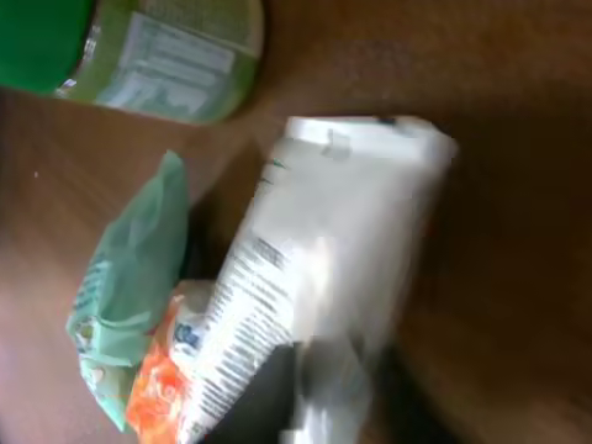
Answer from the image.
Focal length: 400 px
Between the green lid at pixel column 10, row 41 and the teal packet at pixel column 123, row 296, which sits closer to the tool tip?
Comparing the green lid at pixel column 10, row 41 with the teal packet at pixel column 123, row 296, the fingertips are nearer to the teal packet.

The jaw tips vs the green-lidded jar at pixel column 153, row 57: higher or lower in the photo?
In the photo, the jaw tips appear lower than the green-lidded jar at pixel column 153, row 57.

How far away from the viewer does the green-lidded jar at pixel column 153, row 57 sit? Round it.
In camera coordinates, the green-lidded jar at pixel column 153, row 57 has a depth of 12 cm.

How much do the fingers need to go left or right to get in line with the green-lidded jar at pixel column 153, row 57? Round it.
Lining my fingers up with the green-lidded jar at pixel column 153, row 57 takes a sideways move of 5 cm left.

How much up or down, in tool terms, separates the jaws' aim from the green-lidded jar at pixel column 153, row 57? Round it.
Looking through the wrist camera, the vertical separation between the gripper's forward line and the green-lidded jar at pixel column 153, row 57 is 7 cm up.

